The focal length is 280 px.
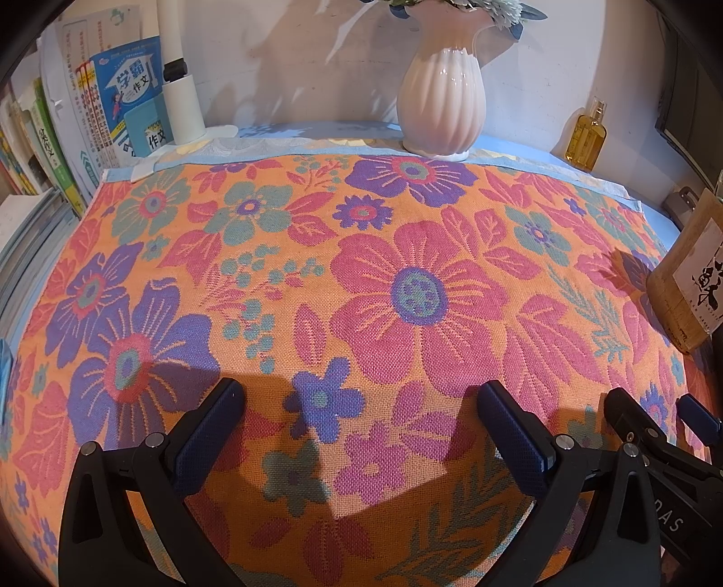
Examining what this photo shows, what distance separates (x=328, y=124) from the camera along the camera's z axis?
324 millimetres

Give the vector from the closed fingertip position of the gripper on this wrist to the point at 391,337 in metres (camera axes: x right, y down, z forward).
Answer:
(0.015, -0.019, -0.007)

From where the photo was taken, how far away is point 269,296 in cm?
13.6

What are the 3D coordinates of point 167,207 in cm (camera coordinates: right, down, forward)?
(-16.4, -8.2, 18.6)

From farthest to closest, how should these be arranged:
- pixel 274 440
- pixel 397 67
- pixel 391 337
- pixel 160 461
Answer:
pixel 397 67 > pixel 391 337 > pixel 274 440 > pixel 160 461

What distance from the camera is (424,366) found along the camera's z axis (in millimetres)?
116

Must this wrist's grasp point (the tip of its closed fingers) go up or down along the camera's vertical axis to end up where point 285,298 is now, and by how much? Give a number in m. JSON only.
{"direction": "up", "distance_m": 0.037}

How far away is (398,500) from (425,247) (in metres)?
0.133

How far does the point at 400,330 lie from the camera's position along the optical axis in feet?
0.414

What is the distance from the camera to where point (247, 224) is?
16.9 centimetres

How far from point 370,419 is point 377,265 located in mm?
82

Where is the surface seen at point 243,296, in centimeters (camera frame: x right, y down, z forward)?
(-6.0, -0.3, 13.6)

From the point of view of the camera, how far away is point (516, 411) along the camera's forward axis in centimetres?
7.9

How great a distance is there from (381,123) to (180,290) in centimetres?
33.8

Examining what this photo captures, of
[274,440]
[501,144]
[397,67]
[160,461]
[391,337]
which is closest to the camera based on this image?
[160,461]

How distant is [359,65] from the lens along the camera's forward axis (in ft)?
0.883

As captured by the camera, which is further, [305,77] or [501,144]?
[501,144]

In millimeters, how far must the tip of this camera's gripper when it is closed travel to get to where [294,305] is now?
46

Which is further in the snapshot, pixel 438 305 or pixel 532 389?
pixel 438 305

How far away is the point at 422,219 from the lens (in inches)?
6.92

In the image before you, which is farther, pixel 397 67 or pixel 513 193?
pixel 397 67

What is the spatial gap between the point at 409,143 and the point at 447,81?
8.2 cm

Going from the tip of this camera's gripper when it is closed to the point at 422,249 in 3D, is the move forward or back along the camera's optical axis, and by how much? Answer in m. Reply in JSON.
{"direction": "forward", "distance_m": 0.028}

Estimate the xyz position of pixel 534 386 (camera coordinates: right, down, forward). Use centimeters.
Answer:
(8.3, 4.0, 10.8)

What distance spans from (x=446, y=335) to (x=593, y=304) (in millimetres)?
119

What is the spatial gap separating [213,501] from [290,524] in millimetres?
33

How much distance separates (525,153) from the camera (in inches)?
12.06
